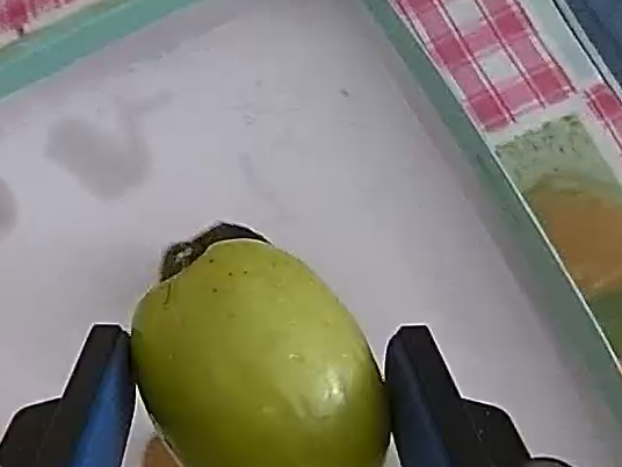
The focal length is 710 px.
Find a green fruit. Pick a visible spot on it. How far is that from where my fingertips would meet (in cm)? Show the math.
Where the fingertips would meet: pixel (259, 358), depth: about 12.9 cm
Green fruit: pixel (253, 367), depth: about 10.3 cm
Forward = object depth - fingertip depth = 10.3 - 12.9 = -2.6 cm
Right of the fingertips: about -0.1 cm
Down from the fingertips: about -0.6 cm
Distance = sqrt(forward^2 + right^2 + down^2) = sqrt((-2.6)^2 + (-0.1)^2 + (-0.6)^2) = 2.7 cm
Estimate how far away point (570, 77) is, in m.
0.244
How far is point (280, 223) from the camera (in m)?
0.234
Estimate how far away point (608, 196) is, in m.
0.223
